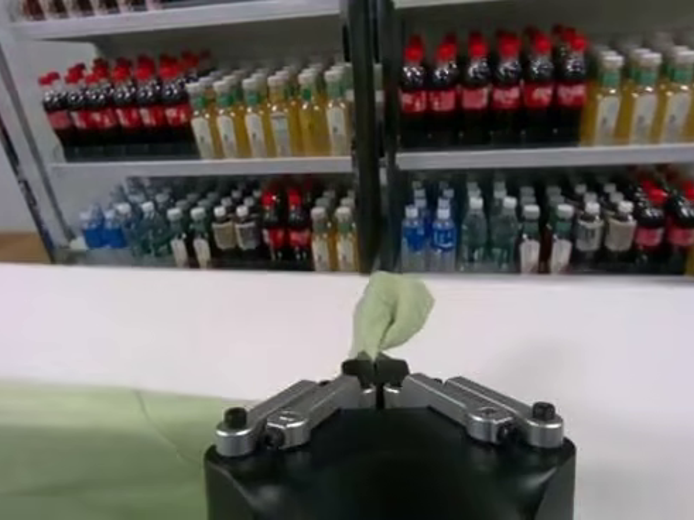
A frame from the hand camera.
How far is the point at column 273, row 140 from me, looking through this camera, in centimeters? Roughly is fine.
122
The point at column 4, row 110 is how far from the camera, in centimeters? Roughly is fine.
129
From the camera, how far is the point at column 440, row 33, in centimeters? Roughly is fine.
124
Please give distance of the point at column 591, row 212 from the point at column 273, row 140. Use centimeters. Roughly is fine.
81
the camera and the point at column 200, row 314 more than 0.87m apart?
No.
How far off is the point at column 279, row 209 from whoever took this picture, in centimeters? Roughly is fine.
130
